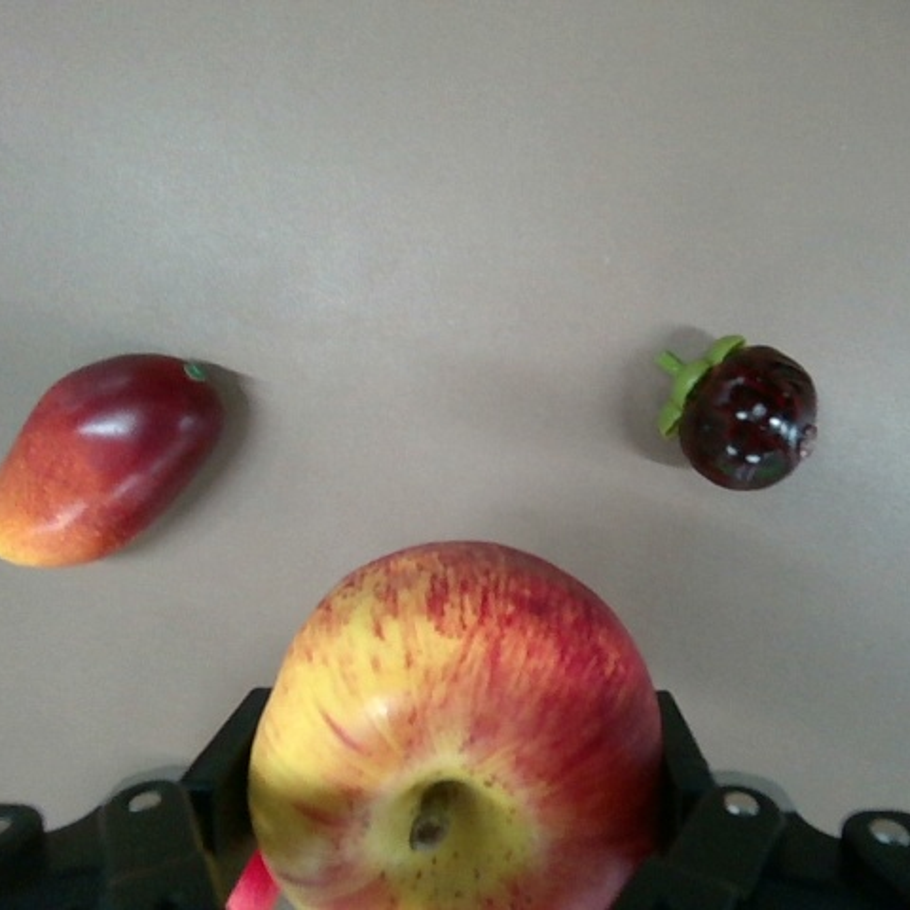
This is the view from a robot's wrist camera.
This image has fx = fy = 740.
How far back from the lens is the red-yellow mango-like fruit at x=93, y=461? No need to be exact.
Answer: Estimated at 29 cm.
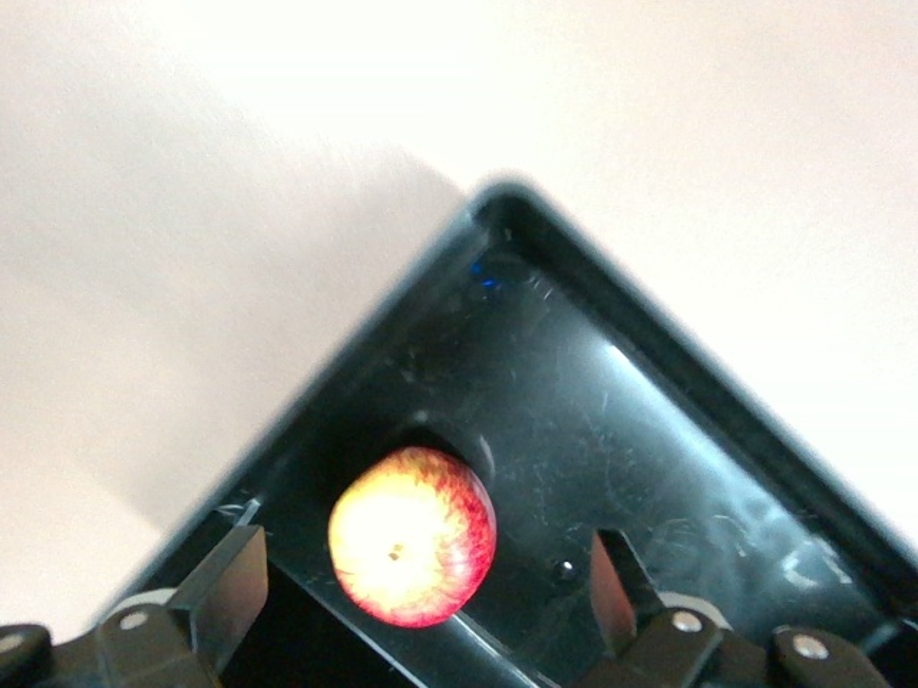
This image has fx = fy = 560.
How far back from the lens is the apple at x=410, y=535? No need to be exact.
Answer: Estimated at 22 cm.
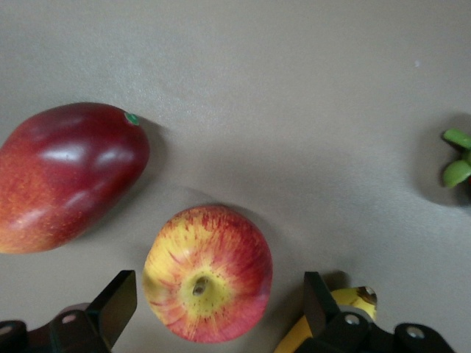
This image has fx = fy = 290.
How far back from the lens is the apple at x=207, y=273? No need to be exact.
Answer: Estimated at 15 cm.
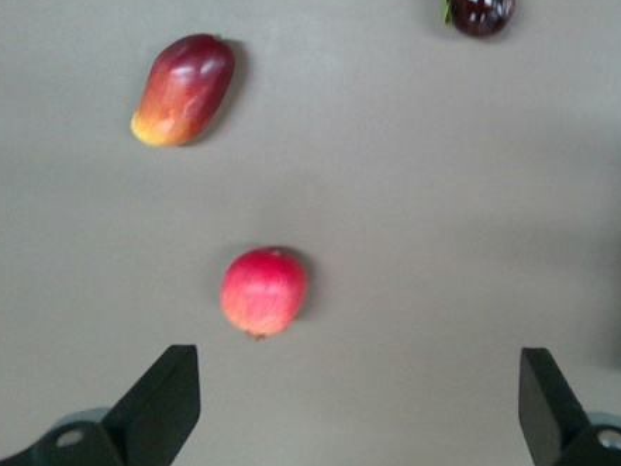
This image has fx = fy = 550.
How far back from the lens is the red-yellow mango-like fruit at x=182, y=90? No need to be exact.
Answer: Estimated at 48 cm.
